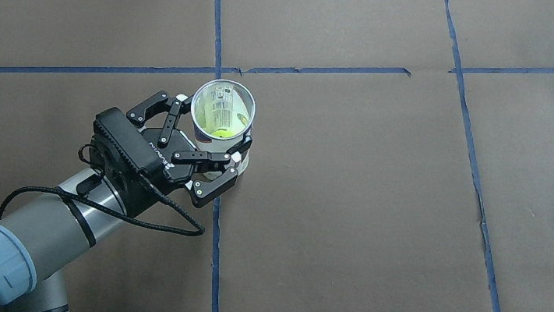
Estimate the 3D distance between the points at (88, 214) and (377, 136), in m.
0.492
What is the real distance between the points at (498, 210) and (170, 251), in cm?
49.4
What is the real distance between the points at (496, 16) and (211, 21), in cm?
49.0
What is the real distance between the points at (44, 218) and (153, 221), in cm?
29.0
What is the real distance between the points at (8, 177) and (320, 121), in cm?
49.0
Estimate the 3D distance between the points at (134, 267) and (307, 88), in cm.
38.9
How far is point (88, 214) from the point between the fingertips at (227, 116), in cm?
21.4
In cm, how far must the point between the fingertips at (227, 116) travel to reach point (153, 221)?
23.4
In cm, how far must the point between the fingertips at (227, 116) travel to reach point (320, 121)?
23.8
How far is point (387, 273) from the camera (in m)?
0.788
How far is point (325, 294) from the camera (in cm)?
77.3
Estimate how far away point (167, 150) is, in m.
0.629
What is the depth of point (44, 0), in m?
0.940
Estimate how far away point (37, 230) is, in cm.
53.2
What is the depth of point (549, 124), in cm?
86.5
